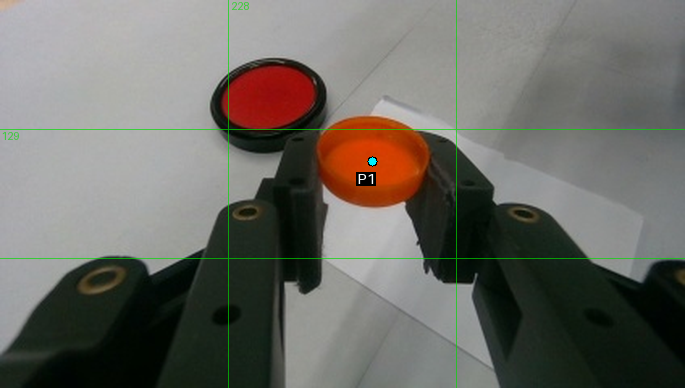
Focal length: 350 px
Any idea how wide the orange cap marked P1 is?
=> around 24 mm
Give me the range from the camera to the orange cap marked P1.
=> around 78 mm
